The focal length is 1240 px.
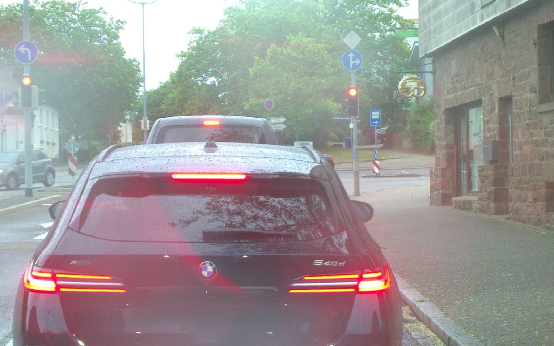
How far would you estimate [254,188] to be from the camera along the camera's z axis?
534 centimetres

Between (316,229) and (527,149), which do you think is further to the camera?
(527,149)

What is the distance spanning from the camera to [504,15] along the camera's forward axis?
20.7 metres

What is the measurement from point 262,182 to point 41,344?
1.16 meters

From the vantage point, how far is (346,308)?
212 inches

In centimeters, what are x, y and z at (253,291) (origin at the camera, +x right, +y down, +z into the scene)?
(-10, 51, 531)

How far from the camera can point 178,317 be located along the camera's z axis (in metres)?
5.32

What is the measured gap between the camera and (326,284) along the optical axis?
17.6 feet

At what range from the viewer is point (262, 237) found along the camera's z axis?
5.31 meters

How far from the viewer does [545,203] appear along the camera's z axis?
19.1 metres

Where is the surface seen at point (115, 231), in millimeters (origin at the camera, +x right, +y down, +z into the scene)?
(-691, 247, 5287)

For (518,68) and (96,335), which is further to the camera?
(518,68)

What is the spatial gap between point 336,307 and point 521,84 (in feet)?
52.0

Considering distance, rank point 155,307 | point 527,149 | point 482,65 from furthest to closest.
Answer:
point 482,65
point 527,149
point 155,307

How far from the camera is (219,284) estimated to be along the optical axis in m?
5.29

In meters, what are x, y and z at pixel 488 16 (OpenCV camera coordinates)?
(3.71, -2.73, 21.77)

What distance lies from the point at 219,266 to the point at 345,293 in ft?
1.81

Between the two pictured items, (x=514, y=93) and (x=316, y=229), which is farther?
(x=514, y=93)

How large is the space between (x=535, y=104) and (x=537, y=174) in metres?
1.20

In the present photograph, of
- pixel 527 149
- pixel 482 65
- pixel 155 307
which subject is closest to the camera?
pixel 155 307

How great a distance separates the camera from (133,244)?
209 inches

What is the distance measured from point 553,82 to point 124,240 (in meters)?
14.7

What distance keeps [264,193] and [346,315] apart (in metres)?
0.63
